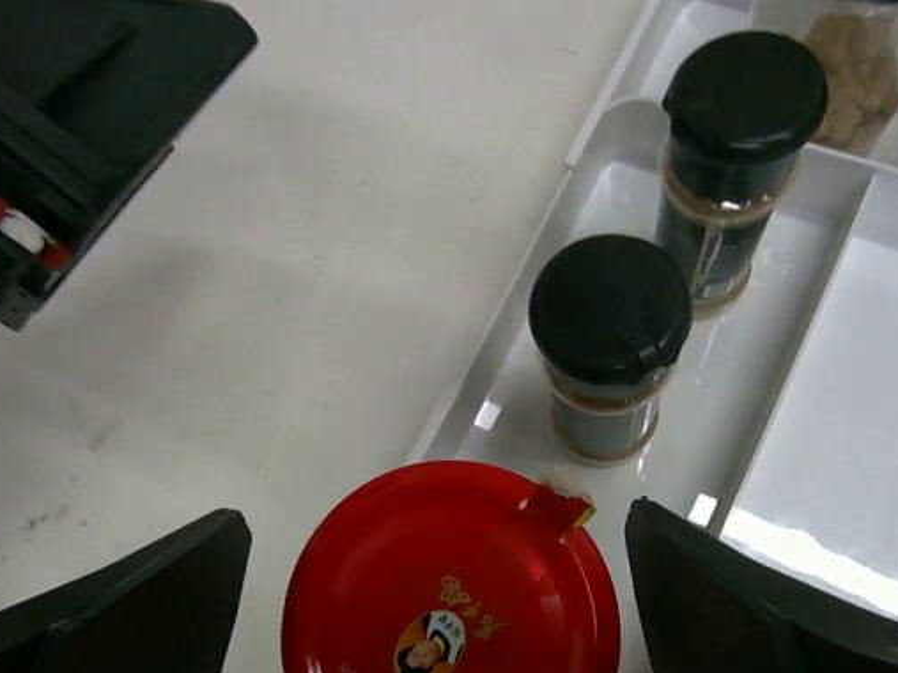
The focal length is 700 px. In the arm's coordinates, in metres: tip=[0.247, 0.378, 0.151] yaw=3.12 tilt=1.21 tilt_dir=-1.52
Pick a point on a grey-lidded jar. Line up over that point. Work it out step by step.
Grey-lidded jar: pixel (610, 300)
Spot straight below the gripper: (434, 521)
Gap right in the picture ≈ 0.042 m
Gap up in the picture ≈ 0.057 m
Picture right, in the arm's axes = (cos(yaw), sin(yaw)) = (cos(3.12), sin(3.12)) = (-1.000, 0.022)
Picture up, in the arm's axes = (-sin(yaw), cos(yaw)) = (-0.022, -1.000)
Move = gap right * picture right + gap up * picture up = 0.042 * (-1.000, 0.022) + 0.057 * (-0.022, -1.000) = (-0.043, -0.056) m
New position = tip + move = (0.247, 0.378) + (-0.043, -0.056) = (0.204, 0.322) m
Length of the move = sqrt((-0.043)^2 + (-0.056)^2) = 0.071 m
Lined up before the move (within 0.02 m)? 0.071 >= 0.02, so no
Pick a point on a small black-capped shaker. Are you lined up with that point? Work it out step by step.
Small black-capped shaker: pixel (748, 96)
Spot straight below the gripper: (434, 521)
Gap right in the picture ≈ 0.082 m
Gap up in the picture ≈ 0.111 m
Picture right, in the arm's axes = (cos(yaw), sin(yaw)) = (cos(3.12), sin(3.12)) = (-1.000, 0.022)
Picture up, in the arm's axes = (-sin(yaw), cos(yaw)) = (-0.022, -1.000)
Move = gap right * picture right + gap up * picture up = 0.082 * (-1.000, 0.022) + 0.111 * (-0.022, -1.000) = (-0.084, -0.109) m
New position = tip + move = (0.247, 0.378) + (-0.084, -0.109) = (0.163, 0.269) m
Length of the move = sqrt((-0.084)^2 + (-0.109)^2) = 0.138 m
Lined up (within 0.02 m)? 0.138 >= 0.02, so no
